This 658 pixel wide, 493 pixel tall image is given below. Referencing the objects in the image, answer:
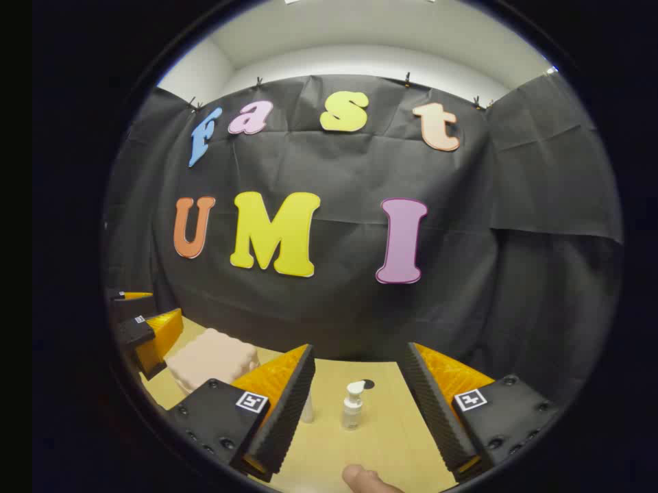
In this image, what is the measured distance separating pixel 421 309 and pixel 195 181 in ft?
3.767

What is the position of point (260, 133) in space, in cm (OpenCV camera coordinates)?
(-30.0, -54.8, 81.6)

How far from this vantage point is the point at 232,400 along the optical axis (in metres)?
0.063

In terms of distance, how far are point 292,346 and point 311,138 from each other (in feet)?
3.012

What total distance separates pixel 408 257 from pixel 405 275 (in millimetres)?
73

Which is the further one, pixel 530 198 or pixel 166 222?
pixel 166 222

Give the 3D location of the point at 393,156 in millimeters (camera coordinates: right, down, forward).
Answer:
(227, -384, 750)

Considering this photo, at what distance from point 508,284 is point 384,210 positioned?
0.629 meters

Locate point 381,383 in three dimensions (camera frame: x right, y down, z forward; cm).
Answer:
(17.1, 53.9, 63.7)

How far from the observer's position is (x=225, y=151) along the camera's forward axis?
85.0 cm

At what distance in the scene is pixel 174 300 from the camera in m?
0.901

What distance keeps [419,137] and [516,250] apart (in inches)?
25.87

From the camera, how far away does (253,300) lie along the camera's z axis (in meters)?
0.809

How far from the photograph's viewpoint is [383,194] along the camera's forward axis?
0.747 m

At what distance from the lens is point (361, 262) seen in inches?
29.39

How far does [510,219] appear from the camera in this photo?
0.692 metres

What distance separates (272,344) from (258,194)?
663 millimetres

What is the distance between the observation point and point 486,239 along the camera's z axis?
0.765 meters

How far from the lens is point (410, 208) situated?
0.732 metres
